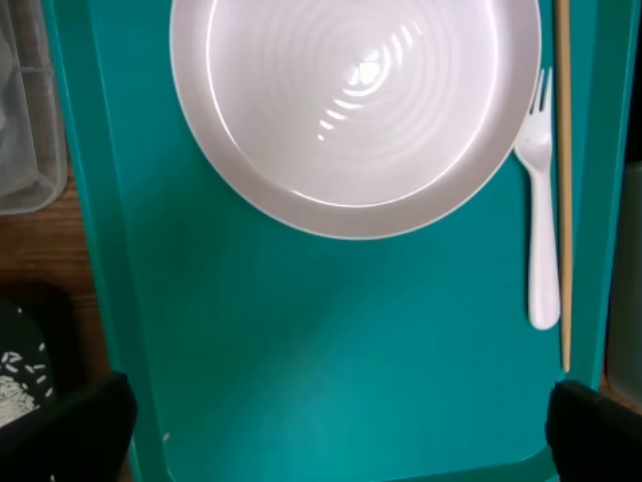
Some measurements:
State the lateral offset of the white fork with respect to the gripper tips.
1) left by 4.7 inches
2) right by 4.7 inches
2
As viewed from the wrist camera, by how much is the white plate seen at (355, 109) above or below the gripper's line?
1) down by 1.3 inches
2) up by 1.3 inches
2
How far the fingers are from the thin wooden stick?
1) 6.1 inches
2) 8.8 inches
2
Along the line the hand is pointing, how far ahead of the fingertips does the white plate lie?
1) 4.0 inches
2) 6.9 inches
2
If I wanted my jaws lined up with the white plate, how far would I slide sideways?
right by 0.3 inches
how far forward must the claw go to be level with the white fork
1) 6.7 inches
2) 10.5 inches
1
